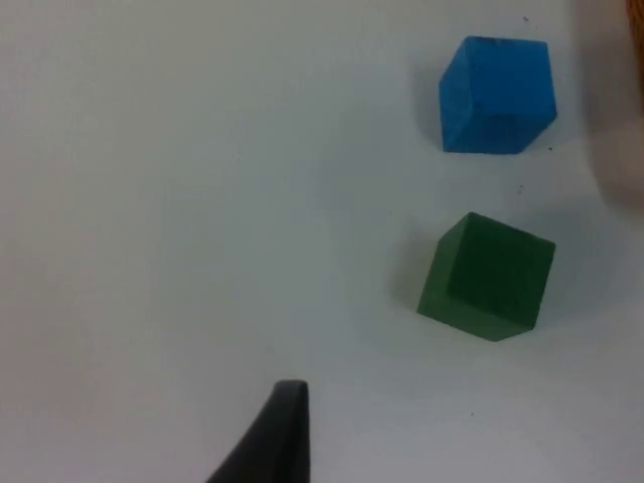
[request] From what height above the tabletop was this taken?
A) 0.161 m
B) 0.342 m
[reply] B)
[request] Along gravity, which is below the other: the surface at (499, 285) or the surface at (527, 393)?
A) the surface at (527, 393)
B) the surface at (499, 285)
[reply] A)
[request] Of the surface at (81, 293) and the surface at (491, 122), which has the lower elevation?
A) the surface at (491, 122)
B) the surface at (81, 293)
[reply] B)
